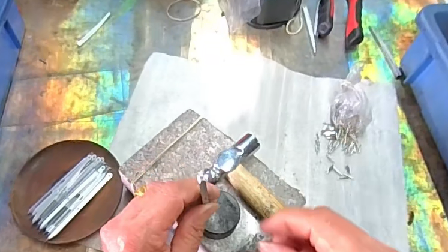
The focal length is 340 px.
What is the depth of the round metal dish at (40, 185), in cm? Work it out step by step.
Edges: (11, 192), (123, 192)
True size ≈ 12.2 cm
Size in the image = 123 − 11 = 112 px
Depth = focal length × true size ÷ size in the image = 340 × 12.2 ÷ 112 = 37.0 cm
